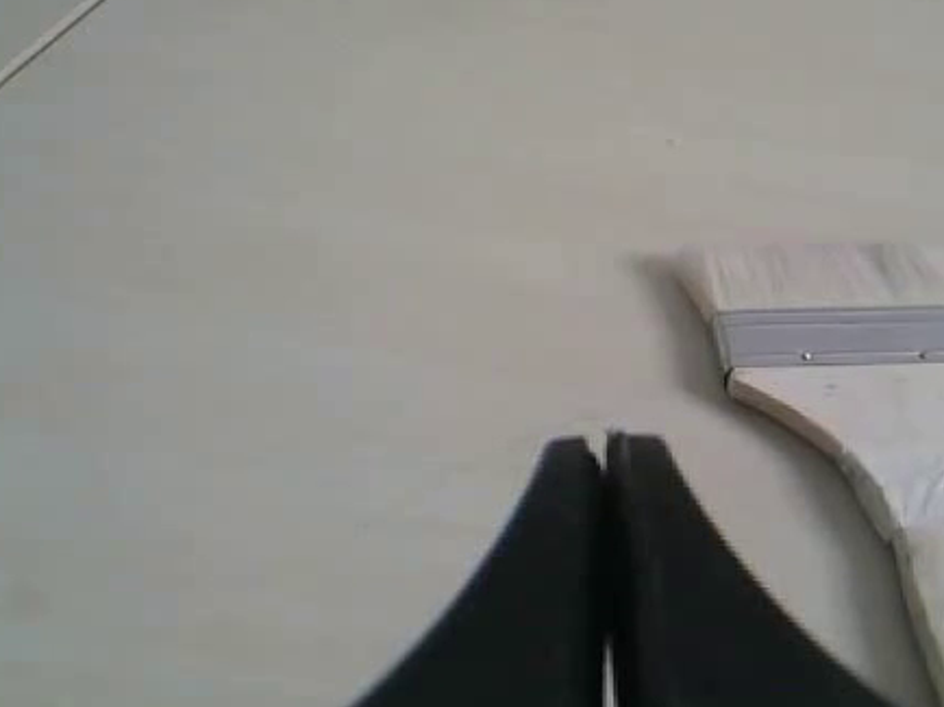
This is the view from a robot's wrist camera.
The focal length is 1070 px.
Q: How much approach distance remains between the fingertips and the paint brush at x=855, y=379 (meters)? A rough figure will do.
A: 0.23 m
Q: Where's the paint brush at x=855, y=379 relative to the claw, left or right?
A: Right
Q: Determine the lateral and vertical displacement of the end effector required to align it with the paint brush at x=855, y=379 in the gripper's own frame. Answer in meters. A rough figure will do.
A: Right 0.09 m, then down 0.11 m
